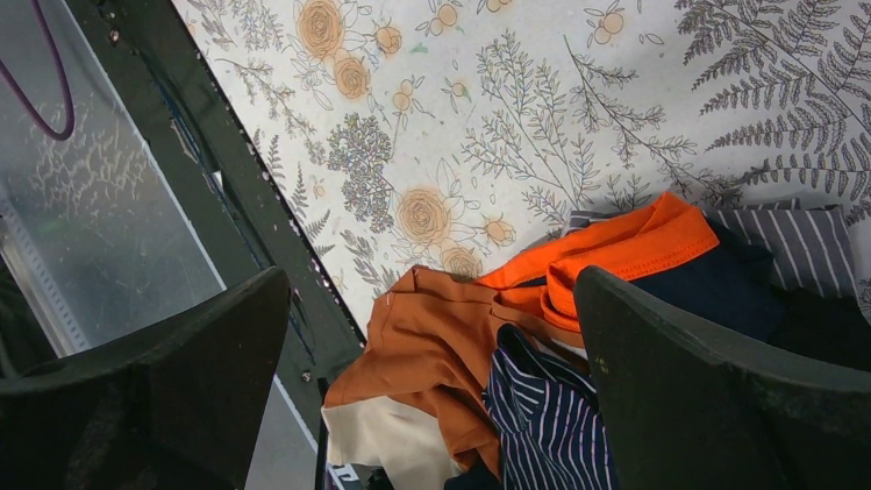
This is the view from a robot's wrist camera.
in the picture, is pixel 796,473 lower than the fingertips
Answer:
yes
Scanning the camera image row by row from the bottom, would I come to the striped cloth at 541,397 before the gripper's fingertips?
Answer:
yes
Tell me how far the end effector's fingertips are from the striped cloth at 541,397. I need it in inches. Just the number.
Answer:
5.0
